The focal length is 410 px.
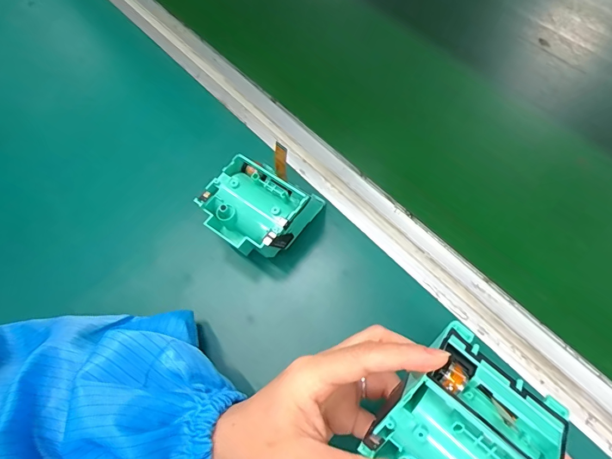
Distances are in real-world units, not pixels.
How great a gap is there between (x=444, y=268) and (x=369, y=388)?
0.409 ft

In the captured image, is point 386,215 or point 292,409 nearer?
point 292,409

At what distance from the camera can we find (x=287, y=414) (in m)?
0.208

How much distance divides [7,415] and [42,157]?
2.705 ft

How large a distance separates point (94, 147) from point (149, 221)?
0.257 metres

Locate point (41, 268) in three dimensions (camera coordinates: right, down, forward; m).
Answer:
(-0.684, 0.103, 1.142)

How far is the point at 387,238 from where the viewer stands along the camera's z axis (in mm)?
335

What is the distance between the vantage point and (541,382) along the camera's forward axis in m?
0.276

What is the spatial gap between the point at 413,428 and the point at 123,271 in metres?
1.191

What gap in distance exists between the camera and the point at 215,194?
337 millimetres

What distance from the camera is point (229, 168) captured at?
1.132 feet

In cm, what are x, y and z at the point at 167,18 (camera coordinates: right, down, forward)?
(-16.0, -24.8, 50.1)

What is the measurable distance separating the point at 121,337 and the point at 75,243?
1.003 meters

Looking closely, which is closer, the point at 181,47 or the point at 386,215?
the point at 386,215

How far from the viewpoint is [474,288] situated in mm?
310

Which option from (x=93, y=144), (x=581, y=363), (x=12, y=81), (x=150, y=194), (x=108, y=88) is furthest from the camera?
(x=150, y=194)

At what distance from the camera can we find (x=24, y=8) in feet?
1.935

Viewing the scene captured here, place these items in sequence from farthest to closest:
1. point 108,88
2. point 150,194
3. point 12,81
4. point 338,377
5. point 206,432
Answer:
point 150,194 > point 108,88 > point 12,81 > point 206,432 > point 338,377

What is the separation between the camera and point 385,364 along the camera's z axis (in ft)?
0.622

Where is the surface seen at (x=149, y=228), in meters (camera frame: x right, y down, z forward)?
(-0.421, -0.004, 1.172)

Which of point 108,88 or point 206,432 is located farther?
point 108,88

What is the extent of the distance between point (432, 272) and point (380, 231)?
5.3 centimetres

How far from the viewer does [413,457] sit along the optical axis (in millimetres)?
196
